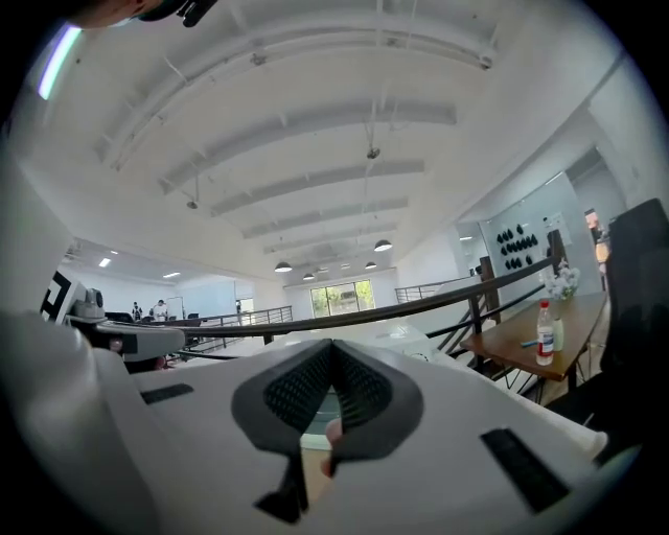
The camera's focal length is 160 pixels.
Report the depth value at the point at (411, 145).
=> 244.8 cm
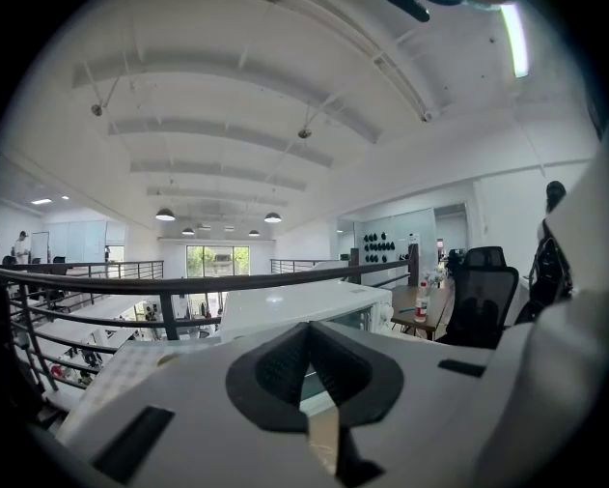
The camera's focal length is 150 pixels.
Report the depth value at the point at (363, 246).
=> 503.5 cm
